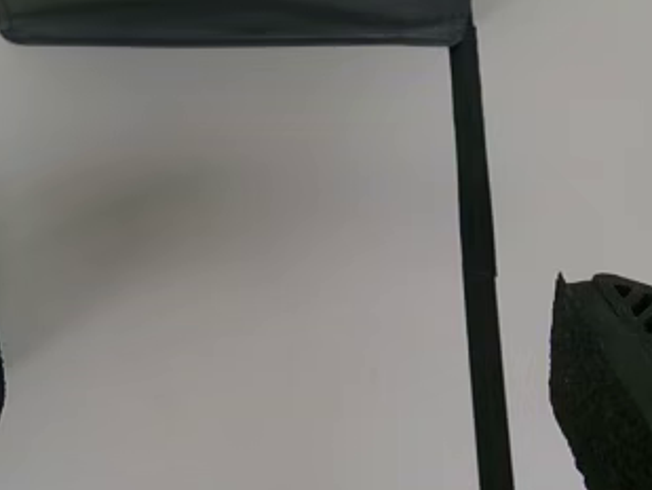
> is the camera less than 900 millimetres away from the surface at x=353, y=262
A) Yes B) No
A
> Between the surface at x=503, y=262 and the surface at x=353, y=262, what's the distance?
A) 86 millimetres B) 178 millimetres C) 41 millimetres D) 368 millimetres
A
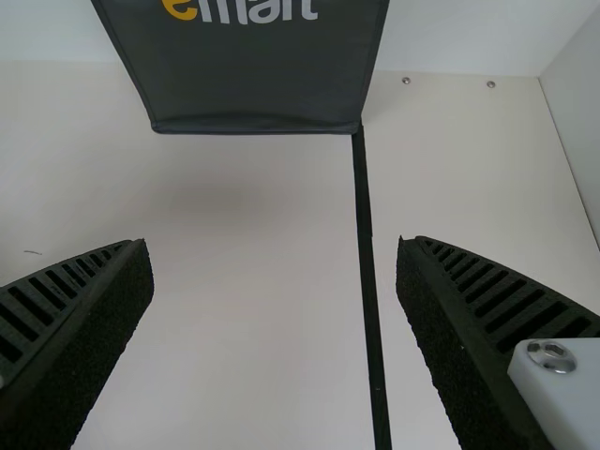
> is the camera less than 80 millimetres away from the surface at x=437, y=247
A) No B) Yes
A
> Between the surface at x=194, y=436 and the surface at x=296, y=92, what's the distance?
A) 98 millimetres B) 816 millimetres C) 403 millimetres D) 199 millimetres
C
